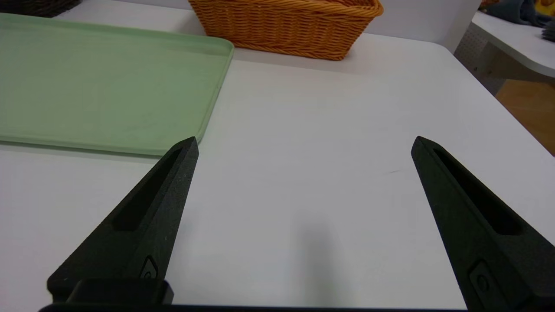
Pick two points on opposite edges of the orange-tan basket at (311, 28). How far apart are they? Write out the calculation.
Real size ≈ 24.0 cm
Edges: (204, 30), (363, 30)
Size in the image = 363 − 204 = 159 px
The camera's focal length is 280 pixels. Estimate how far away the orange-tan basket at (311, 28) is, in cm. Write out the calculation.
Depth = focal length × real size ÷ size in the image = 280 × 24.0 ÷ 159 = 42.3 cm
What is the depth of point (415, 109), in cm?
37.0
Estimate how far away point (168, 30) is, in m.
0.475
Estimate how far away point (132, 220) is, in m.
0.080
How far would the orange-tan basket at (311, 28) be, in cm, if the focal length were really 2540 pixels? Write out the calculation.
Depth = focal length × real size ÷ size in the image = 2540 × 24.0 ÷ 159 = 383.4 cm
